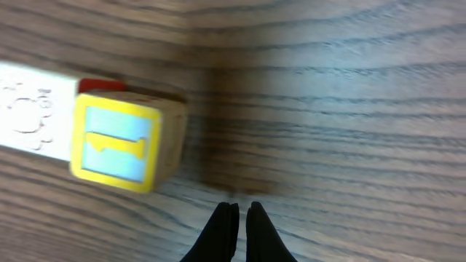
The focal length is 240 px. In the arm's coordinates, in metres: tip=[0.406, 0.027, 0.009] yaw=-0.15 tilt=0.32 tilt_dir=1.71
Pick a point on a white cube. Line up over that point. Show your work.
White cube: pixel (29, 116)
Spot straight below the gripper: (234, 199)
Gap right in the image ~ -0.067 m
Gap up in the image ~ 0.040 m
Image right, in the arm's axes = (cos(yaw), sin(yaw)) = (cos(-0.15), sin(-0.15)) = (0.989, -0.149)
Image up, in the arm's axes = (-sin(yaw), cos(yaw)) = (0.149, 0.989)
Move = gap right * image right + gap up * image up = -0.067 * (0.989, -0.149) + 0.040 * (0.149, 0.989) = (-0.060, 0.050) m
Target = tip + move = (0.406, 0.027) + (-0.060, 0.050) = (0.346, 0.077) m
Distance to move = sqrt((-0.060)**2 + 0.050**2) = 0.078 m
Lined up before the move (within 0.02 m)? 0.078 >= 0.02, so no
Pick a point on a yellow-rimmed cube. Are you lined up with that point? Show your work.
Yellow-rimmed cube: pixel (116, 142)
Spot straight below the gripper: (234, 199)
Gap right in the image ~ -0.036 m
Gap up in the image ~ 0.032 m
Image right, in the arm's axes = (cos(yaw), sin(yaw)) = (cos(-0.15), sin(-0.15)) = (0.989, -0.149)
Image up, in the arm's axes = (-sin(yaw), cos(yaw)) = (0.149, 0.989)
Move = gap right * image right + gap up * image up = -0.036 * (0.989, -0.149) + 0.032 * (0.149, 0.989) = (-0.031, 0.037) m
Target = tip + move = (0.406, 0.027) + (-0.031, 0.037) = (0.375, 0.064) m
Distance to move = sqrt((-0.031)**2 + 0.037**2) = 0.048 m
Lined up (within 0.02 m)? 0.048 >= 0.02, so no
